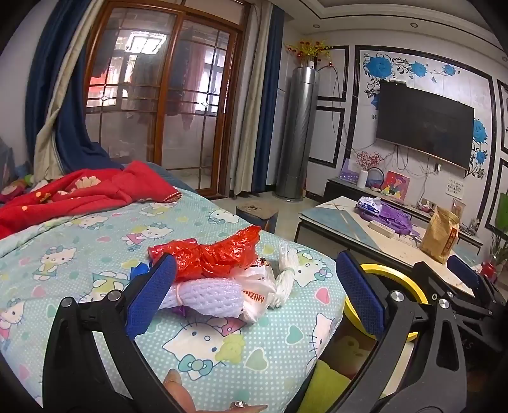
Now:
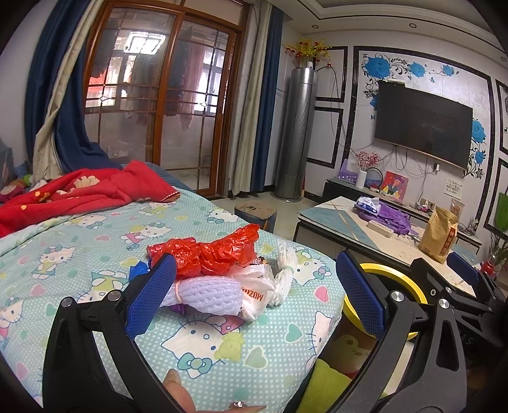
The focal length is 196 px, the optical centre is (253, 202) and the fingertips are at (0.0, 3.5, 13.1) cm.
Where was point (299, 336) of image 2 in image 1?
[300, 338]
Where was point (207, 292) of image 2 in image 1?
[208, 294]
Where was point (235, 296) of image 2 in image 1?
[236, 298]
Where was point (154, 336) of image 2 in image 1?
[155, 338]
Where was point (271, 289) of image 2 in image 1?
[272, 291]
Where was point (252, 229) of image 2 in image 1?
[253, 231]
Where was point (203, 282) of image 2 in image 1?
[204, 285]
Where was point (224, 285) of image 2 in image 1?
[225, 288]
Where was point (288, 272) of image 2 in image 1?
[289, 274]
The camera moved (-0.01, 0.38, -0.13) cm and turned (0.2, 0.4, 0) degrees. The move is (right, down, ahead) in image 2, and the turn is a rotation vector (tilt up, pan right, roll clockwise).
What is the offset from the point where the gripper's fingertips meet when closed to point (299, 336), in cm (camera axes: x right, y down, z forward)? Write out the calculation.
In image 1: (300, 338)
Lens distortion: too large to triangulate
Depth by eye ≈ 21.3 cm
Right of the camera ≈ 6.1 cm
Down from the camera ≈ 18.0 cm
From the fingertips = (right, down, depth) - fingertips = (6.1, 18.0, 21.3) - (0.0, 3.5, 13.1) = (6.1, 14.5, 8.2) cm
Between the fingers? no
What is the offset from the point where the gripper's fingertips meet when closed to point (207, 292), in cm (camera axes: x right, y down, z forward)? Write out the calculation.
In image 1: (208, 294)
Lens distortion: too large to triangulate
Depth by eye ≈ 18.9 cm
Right of the camera ≈ -4.9 cm
Down from the camera ≈ 9.5 cm
From the fingertips = (right, down, depth) - fingertips = (-4.9, 9.5, 18.9) - (0.0, 3.5, 13.1) = (-4.9, 6.0, 5.8) cm
Between the fingers? no
